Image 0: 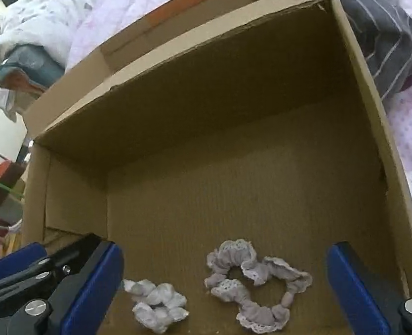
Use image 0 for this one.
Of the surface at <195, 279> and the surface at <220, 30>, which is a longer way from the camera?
surface at <195, 279>
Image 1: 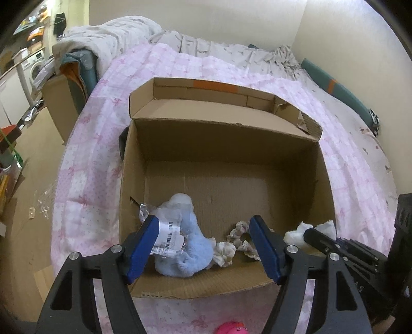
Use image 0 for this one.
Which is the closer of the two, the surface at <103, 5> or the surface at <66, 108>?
surface at <66, 108>
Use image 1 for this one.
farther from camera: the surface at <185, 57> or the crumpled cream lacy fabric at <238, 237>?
surface at <185, 57>
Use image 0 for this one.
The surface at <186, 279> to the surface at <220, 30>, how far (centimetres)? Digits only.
19.6
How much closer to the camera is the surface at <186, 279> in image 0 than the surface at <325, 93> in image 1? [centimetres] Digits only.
59.4
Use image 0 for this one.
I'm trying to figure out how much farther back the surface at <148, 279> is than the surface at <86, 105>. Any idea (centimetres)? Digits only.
4.7
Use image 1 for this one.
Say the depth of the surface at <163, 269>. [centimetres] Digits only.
16.5
